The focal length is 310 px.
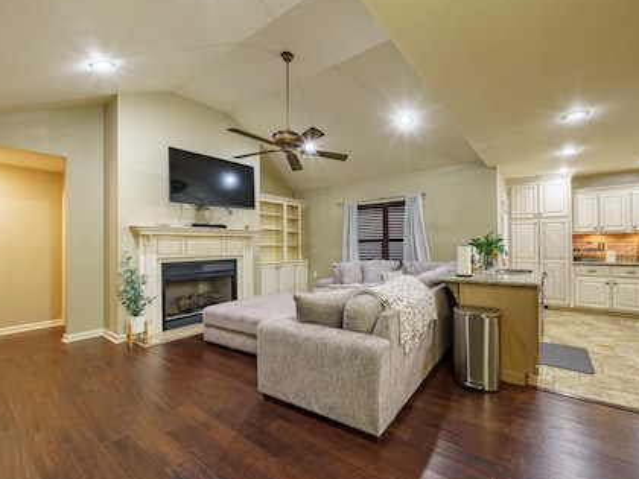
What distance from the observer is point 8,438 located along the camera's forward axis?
2.34m

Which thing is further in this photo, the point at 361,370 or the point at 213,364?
the point at 213,364

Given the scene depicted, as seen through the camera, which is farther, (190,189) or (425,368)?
(190,189)

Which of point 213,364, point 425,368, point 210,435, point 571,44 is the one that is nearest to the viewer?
point 571,44

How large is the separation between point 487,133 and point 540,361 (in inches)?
98.8

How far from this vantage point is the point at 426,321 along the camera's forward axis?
2.49m

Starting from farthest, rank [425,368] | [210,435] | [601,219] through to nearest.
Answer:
1. [601,219]
2. [425,368]
3. [210,435]

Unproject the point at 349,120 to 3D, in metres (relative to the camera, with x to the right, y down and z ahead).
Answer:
(0.56, -1.87, 4.89)

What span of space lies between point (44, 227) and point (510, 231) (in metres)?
7.67

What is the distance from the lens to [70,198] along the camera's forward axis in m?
4.64

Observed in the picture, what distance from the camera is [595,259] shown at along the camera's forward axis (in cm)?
493

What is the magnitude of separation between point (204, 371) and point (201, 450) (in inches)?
51.5

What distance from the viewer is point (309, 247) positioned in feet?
24.7

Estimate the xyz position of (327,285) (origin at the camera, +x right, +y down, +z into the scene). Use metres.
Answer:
(0.26, 0.85, 5.72)

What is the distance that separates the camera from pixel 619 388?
2.23 meters

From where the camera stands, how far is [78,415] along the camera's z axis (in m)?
2.55

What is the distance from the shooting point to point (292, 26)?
3223 millimetres

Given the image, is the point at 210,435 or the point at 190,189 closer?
the point at 210,435

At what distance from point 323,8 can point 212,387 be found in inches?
141

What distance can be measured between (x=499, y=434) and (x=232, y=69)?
4727 mm

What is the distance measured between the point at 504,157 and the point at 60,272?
269 inches

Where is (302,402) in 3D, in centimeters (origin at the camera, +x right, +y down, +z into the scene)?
(-9, 119, 229)

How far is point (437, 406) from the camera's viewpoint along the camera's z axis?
2232 mm
